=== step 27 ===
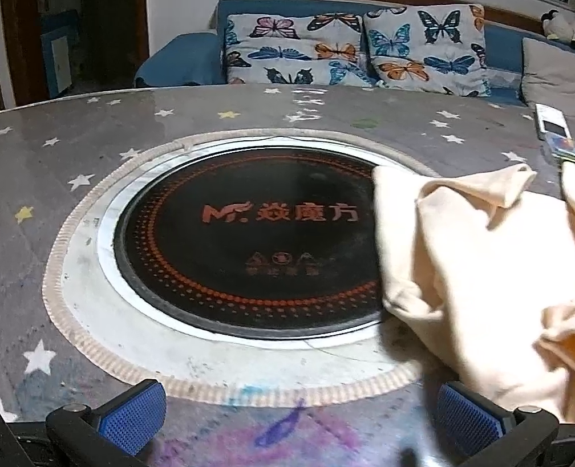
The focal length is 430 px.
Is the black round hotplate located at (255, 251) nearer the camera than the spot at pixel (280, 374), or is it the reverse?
the spot at pixel (280, 374)

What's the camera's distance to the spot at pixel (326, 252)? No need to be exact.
roughly 272 mm

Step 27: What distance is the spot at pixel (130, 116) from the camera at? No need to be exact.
roughly 489 mm

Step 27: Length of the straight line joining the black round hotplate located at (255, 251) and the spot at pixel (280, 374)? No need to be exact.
roughly 99 mm

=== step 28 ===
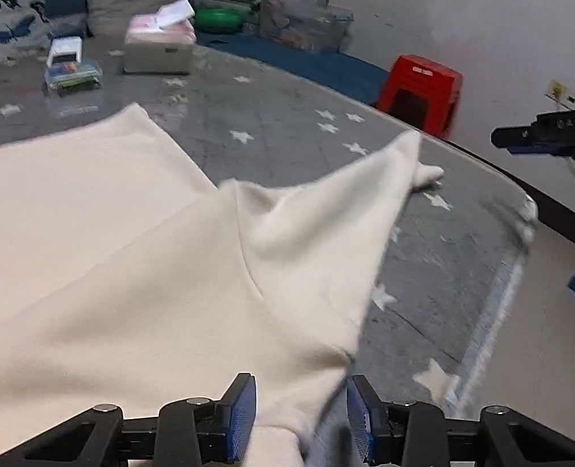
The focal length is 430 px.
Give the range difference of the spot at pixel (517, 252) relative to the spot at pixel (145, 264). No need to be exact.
roughly 128 mm

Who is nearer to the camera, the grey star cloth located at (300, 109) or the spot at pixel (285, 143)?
the spot at pixel (285, 143)

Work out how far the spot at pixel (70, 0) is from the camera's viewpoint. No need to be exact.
roughly 1762 mm

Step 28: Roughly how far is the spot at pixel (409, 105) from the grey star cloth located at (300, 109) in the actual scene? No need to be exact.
roughly 1487 mm

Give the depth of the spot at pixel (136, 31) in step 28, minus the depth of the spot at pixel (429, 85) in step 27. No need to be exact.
-1344 mm

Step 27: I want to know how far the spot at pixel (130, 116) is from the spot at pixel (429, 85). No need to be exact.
roughly 1652 mm

